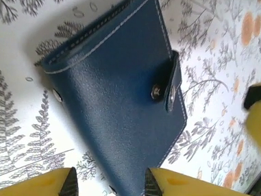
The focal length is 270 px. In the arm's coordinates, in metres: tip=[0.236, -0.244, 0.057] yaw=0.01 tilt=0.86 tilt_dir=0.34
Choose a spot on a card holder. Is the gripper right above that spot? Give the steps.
Card holder: pixel (111, 95)
Where the gripper would land: (40, 144)
Offset right in the picture ≈ 0.029 m
Offset up in the picture ≈ 0.021 m
Picture right, in the arm's axes = (cos(yaw), sin(yaw)) = (cos(0.01), sin(0.01)) = (1.000, 0.010)
Picture up, in the arm's axes = (-sin(yaw), cos(yaw)) = (-0.010, 1.000)
Move = offset right · picture right + offset up · picture up = 0.029 · (1.000, 0.010) + 0.021 · (-0.010, 1.000) = (0.029, 0.021) m
New position = tip + move = (0.236, -0.244) + (0.029, 0.021) = (0.265, -0.223) m
Length of the move = √(0.029² + 0.021²) = 0.036 m
Lined up (within 0.02 m)? 0.036 ≥ 0.02, so no
